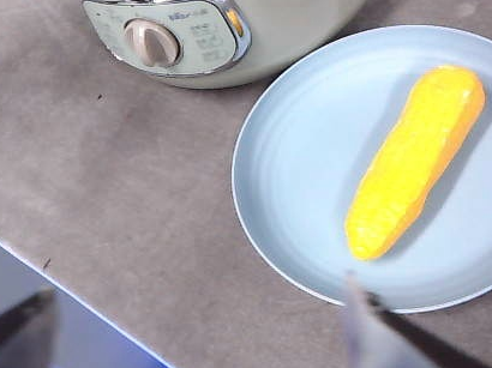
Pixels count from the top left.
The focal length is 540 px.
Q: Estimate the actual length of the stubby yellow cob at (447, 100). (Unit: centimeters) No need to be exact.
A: 13 cm
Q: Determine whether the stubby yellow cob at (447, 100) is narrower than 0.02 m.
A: no
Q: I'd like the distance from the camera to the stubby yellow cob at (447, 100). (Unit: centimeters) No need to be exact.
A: 32 cm
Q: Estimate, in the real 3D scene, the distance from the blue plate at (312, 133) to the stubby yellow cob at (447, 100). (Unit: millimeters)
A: 93 mm
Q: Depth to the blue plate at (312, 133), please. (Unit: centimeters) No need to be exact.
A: 38 cm
